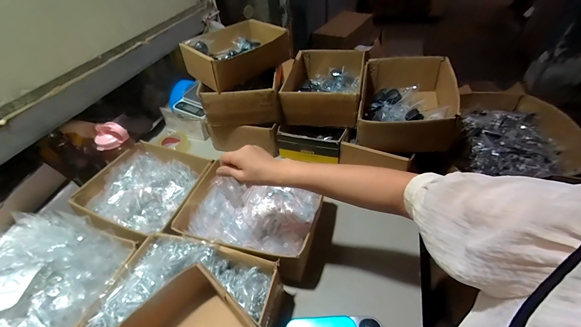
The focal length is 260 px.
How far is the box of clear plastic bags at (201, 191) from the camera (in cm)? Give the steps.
Edges: (185, 201), (311, 244)
True span ≈ 33.8 cm
Span in pixels = √((311 − 185)² + (244 − 201)²) = 133 px
Distance from the camera = focal length × true span / span in pixels = 260 × 33.8 / 133 = 66.1 cm
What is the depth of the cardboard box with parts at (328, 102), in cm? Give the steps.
Edges: (279, 90), (361, 90)
True span ≈ 29.3 cm
Span in pixels = 361 − 279 = 82 px
Distance from the camera = focal length × true span / span in pixels = 260 × 29.3 / 82 = 92.9 cm
